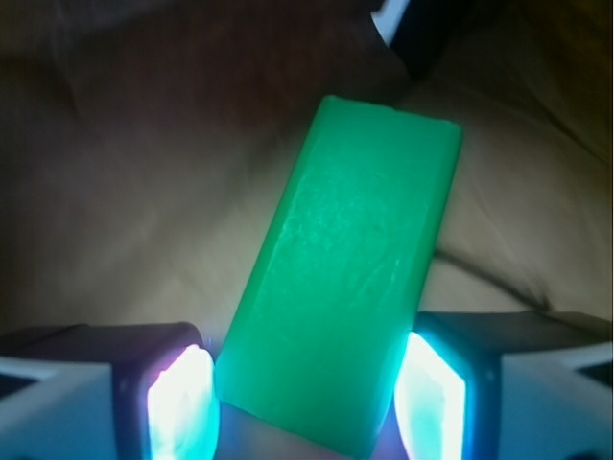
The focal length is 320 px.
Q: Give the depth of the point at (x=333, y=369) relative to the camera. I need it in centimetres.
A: Looks like 7.6 centimetres.
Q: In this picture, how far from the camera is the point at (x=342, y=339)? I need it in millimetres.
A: Approximately 78 millimetres.
